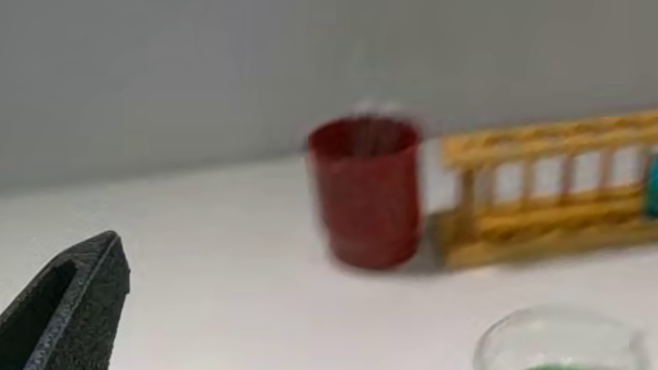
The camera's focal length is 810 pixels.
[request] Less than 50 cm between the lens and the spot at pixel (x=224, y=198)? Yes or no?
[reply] no
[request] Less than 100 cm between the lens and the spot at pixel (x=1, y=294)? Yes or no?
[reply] yes
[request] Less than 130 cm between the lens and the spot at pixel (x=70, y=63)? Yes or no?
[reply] yes
